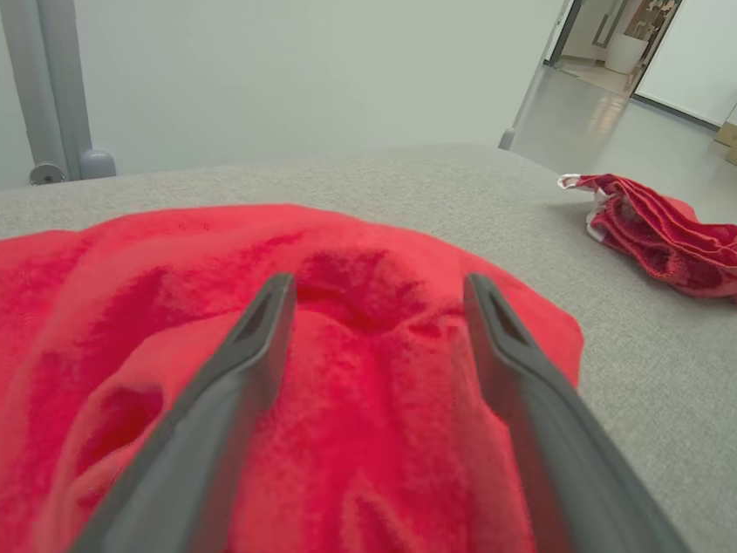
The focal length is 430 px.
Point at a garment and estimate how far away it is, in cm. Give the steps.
Location: (691, 254)
Opposite edges: (651, 276), (683, 203)
Apparent span = √((683 - 651)² + (276 - 203)²) = 80 px
Real span ≈ 5.9 cm
Distance from the camera = focal length · real span / apparent span = 430 · 5.9 / 80 = 31.7 cm
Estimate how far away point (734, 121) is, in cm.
311.7
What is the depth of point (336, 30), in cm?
66.5
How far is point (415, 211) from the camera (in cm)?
32.8
